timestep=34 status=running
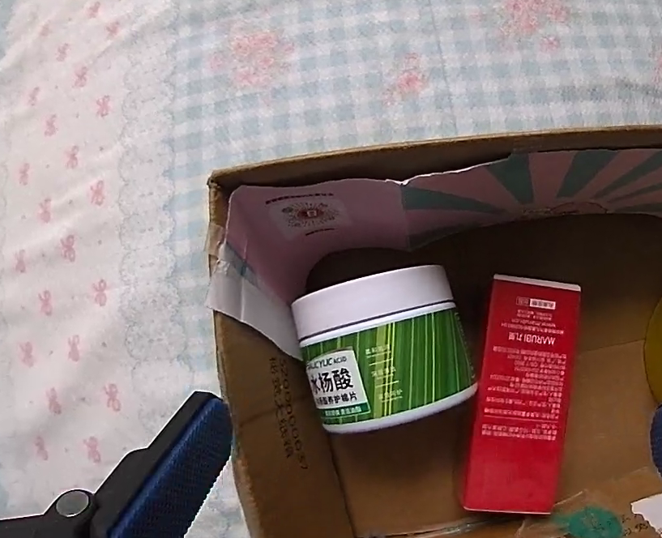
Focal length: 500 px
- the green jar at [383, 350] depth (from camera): 17.9 centimetres
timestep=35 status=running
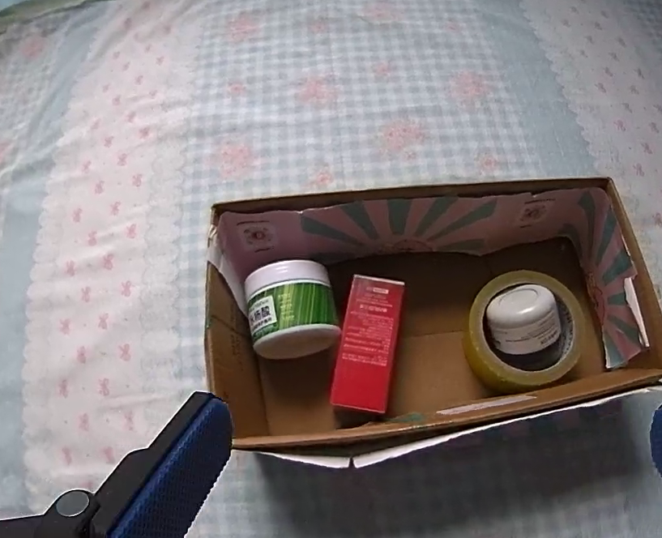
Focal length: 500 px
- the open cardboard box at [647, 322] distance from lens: 30.9 centimetres
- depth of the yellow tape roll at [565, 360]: 35.0 centimetres
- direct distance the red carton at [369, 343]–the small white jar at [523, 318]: 11.7 centimetres
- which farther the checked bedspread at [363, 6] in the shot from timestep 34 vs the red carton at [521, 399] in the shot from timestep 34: the checked bedspread
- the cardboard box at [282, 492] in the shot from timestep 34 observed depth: 17.0 centimetres
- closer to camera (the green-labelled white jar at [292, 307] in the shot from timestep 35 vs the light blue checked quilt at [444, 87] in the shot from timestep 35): the green-labelled white jar
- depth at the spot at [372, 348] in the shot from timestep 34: 17.9 centimetres
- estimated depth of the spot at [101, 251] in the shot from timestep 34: 28.0 centimetres
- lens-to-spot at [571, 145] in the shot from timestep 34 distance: 15.5 centimetres
